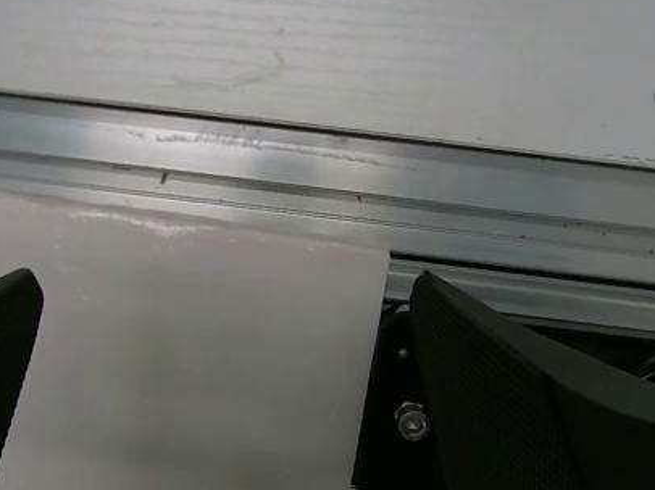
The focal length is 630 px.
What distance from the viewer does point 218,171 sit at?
7.93 inches

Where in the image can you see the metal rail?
(252, 170)

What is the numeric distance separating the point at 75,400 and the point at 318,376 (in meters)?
0.083

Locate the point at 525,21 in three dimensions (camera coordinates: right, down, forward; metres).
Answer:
(0.061, -0.069, 0.200)

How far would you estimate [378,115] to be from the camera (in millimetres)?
203

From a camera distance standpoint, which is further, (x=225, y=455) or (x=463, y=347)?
(x=225, y=455)

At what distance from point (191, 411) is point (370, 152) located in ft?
0.343

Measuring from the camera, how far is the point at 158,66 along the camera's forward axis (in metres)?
0.194

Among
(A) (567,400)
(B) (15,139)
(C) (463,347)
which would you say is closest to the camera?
(A) (567,400)

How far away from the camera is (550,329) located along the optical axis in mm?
214

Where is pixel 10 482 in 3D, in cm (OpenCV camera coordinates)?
(-11.0, 8.3, 20.9)

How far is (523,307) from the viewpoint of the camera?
8.49 inches

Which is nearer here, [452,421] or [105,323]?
[452,421]

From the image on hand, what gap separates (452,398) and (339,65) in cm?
11.3

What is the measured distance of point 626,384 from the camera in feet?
0.299

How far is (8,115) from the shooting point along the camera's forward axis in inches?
7.59

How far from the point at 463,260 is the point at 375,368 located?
4.6 cm

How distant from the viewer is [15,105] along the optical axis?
0.632 feet
